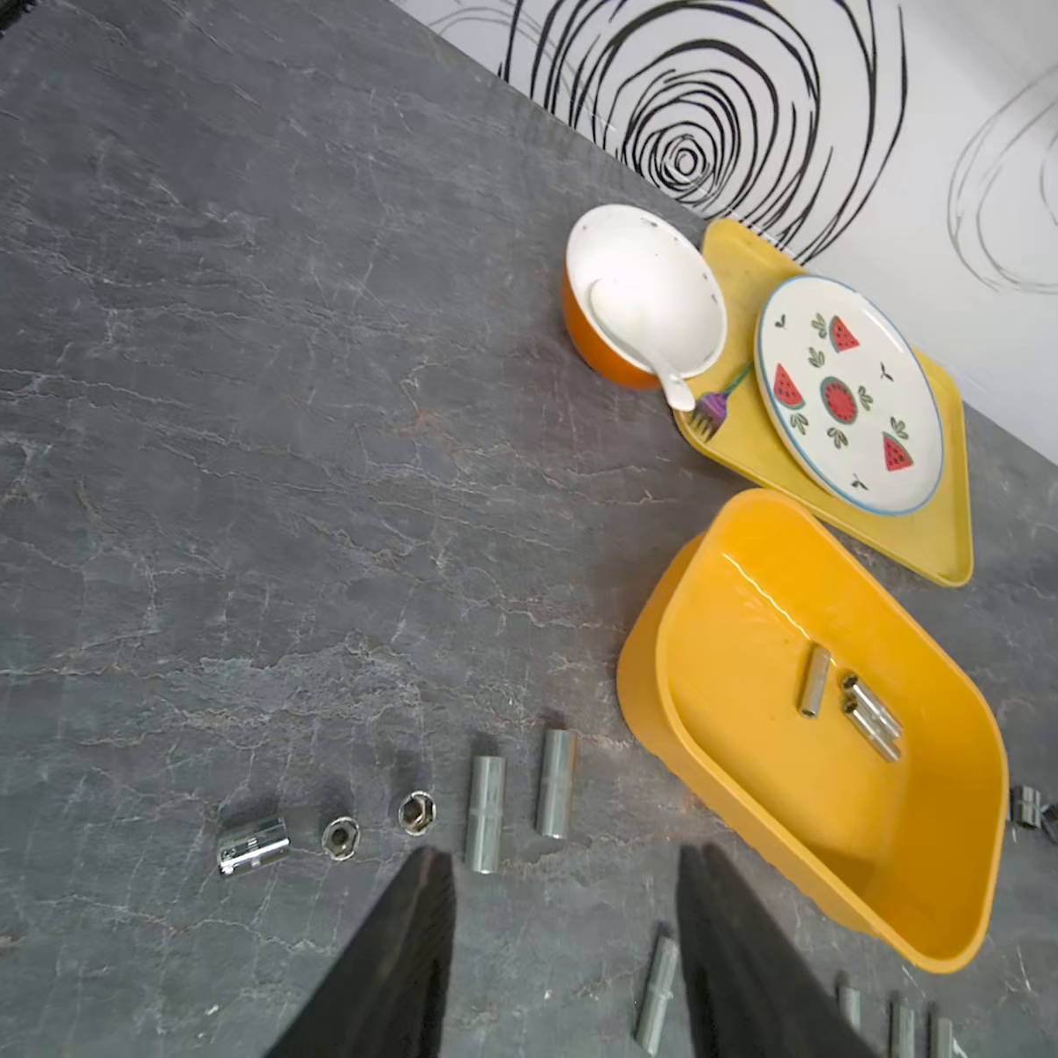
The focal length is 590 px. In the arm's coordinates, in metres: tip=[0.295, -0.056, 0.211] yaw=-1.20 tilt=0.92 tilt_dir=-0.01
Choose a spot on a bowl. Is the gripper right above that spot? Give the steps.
Bowl: at (625, 251)
Where the gripper would land: (368, 809)
Offset right in the picture: about 0.126 m
Offset up in the picture: about 0.323 m
Picture right, in the arm's axes = (cos(yaw), sin(yaw)) = (cos(-1.20), sin(-1.20)) = (0.362, -0.932)
Picture up, in the arm's axes = (-sin(yaw), cos(yaw)) = (0.932, 0.362)
Move = offset right * picture right + offset up * picture up = 0.126 * (0.362, -0.932) + 0.323 * (0.932, 0.362) = (0.347, -0.001) m
New position = tip + move = (0.295, -0.056) + (0.347, -0.001) = (0.642, -0.057) m
Distance to move = sqrt(0.347^2 + (-0.001)^2) = 0.347 m
Lined up (within 0.02 m)? 0.347 >= 0.02, so no
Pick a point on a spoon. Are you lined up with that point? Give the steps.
Spoon: at (678, 394)
Where the gripper would land: (368, 809)
Offset right in the picture: about 0.133 m
Offset up in the picture: about 0.199 m
Picture right, in the arm's axes = (cos(yaw), sin(yaw)) = (cos(-1.20), sin(-1.20)) = (0.362, -0.932)
Picture up, in the arm's axes = (-sin(yaw), cos(yaw)) = (0.932, 0.362)
Move = offset right * picture right + offset up * picture up = 0.133 * (0.362, -0.932) + 0.199 * (0.932, 0.362) = (0.234, -0.052) m
New position = tip + move = (0.295, -0.056) + (0.234, -0.052) = (0.529, -0.108) m
Distance to move = sqrt(0.234^2 + (-0.052)^2) = 0.240 m
Lined up (within 0.02 m)? 0.240 >= 0.02, so no
